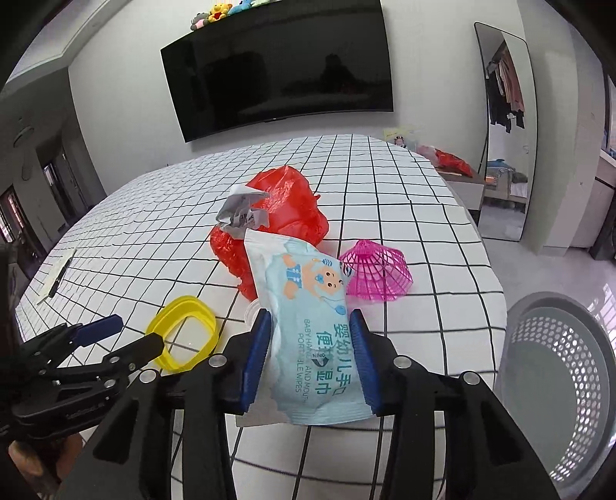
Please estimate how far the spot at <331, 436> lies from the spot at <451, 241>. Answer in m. 0.234
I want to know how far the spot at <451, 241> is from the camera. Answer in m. 0.239
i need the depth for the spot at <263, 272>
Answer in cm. 11.9
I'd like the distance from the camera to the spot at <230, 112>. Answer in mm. 1226
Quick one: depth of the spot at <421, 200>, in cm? 30.9
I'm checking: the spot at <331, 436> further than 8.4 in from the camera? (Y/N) N
